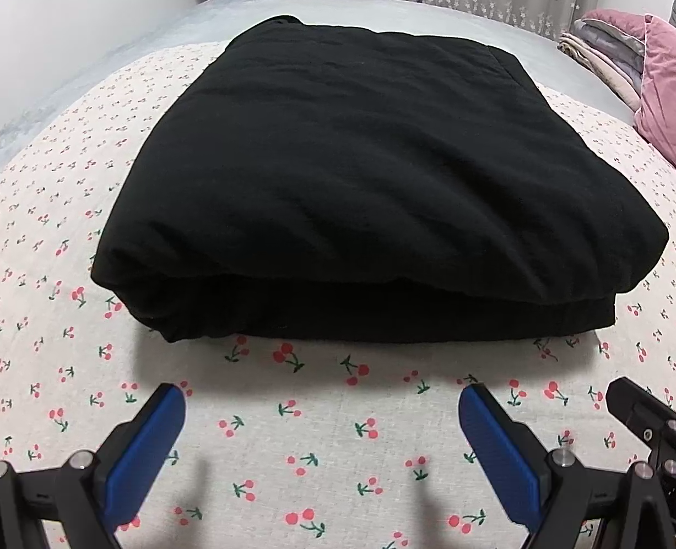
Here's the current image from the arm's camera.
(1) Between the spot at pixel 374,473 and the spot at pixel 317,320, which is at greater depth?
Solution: The spot at pixel 317,320.
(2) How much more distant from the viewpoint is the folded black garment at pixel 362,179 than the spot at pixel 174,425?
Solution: 2.0 cm.
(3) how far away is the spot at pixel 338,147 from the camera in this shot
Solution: 12.1 cm.
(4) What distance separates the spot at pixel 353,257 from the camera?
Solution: 11.4 cm.
